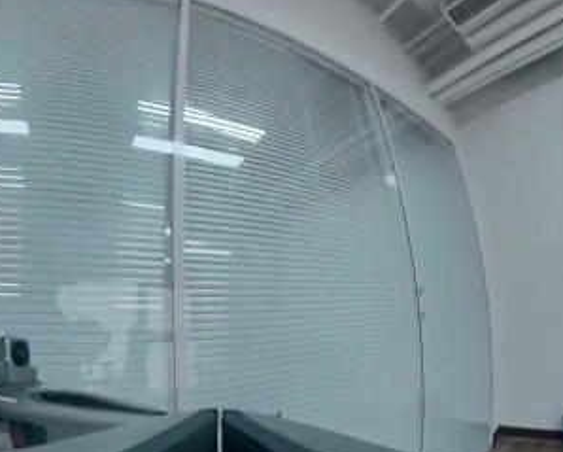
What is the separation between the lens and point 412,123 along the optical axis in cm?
188.4

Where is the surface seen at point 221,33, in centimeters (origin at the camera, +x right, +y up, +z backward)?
(-21.7, 81.7, -109.9)

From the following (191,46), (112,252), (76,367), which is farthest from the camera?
(191,46)

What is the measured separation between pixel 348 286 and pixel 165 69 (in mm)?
977

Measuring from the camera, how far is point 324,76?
4.638 feet

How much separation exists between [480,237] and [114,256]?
2475mm

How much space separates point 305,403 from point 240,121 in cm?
93.9

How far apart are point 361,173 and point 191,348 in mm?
1035

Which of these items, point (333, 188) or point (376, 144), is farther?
point (376, 144)

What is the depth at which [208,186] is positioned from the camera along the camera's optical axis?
2.647ft

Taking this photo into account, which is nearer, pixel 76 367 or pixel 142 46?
pixel 76 367

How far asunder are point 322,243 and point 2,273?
935 millimetres

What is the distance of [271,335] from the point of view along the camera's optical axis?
2.528ft

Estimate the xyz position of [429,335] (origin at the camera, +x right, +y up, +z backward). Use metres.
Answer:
(0.733, -0.499, -1.272)

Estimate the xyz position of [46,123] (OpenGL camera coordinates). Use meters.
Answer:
(-0.596, 0.297, -0.589)

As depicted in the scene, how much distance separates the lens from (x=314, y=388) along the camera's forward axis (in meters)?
0.80

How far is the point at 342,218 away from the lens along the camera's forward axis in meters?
1.11

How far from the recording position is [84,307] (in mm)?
517

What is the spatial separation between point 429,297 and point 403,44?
2.29 metres

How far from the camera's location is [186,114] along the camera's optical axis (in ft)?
2.76

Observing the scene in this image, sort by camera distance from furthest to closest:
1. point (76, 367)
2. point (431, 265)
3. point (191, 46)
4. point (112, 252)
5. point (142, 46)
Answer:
point (431, 265), point (191, 46), point (142, 46), point (112, 252), point (76, 367)

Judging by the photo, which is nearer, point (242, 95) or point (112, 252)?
point (112, 252)

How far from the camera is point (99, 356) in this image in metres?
0.50
